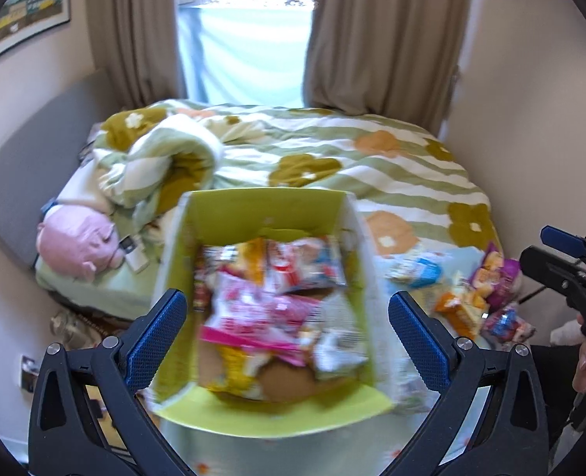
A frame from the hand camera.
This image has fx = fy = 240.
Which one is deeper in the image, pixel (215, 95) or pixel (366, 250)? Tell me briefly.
Pixel (215, 95), by depth.
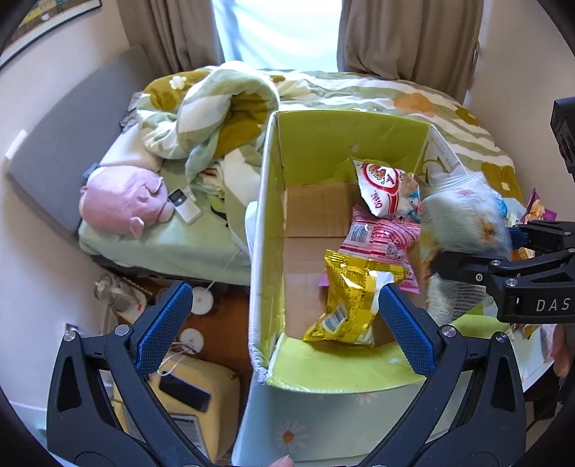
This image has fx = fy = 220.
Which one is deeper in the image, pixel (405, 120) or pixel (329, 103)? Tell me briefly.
Pixel (329, 103), by depth.
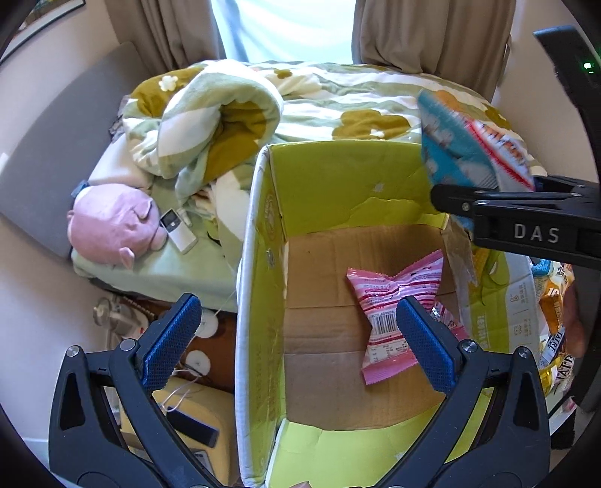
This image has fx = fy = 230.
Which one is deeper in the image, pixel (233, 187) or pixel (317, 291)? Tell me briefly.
Pixel (233, 187), by depth.
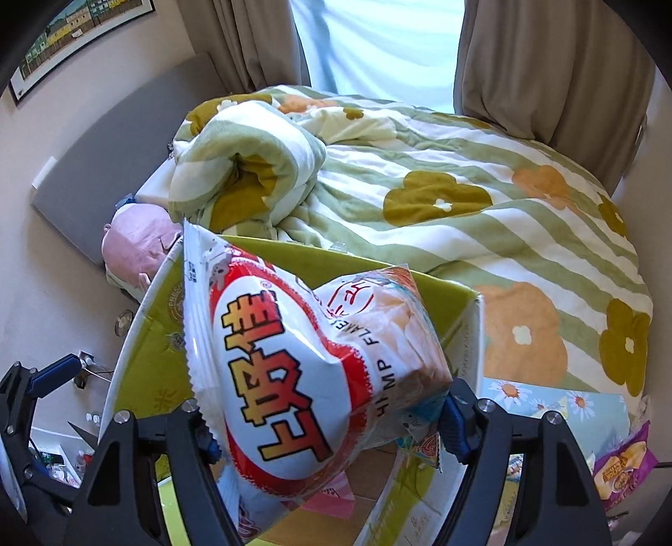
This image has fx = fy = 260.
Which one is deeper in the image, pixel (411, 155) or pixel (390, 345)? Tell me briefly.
Pixel (411, 155), by depth.
